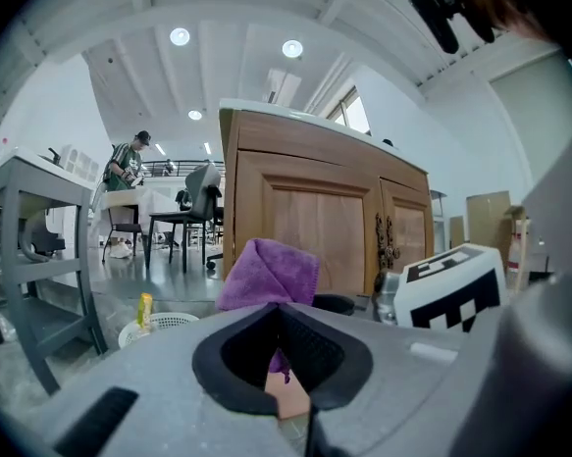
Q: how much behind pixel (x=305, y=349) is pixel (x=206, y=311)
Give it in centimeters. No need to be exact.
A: 39
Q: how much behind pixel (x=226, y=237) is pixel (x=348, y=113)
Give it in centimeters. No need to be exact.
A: 345
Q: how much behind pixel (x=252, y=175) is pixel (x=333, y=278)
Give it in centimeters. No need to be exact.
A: 3
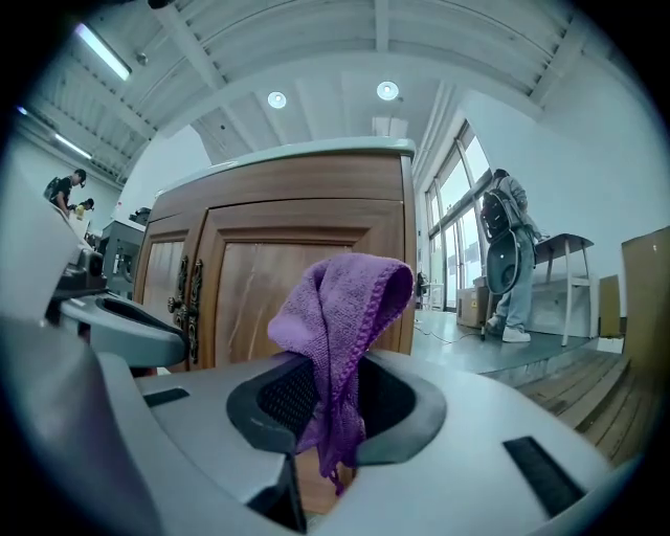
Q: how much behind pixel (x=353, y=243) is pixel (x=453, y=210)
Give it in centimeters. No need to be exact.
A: 316
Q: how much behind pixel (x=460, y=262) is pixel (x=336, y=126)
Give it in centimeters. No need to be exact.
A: 64
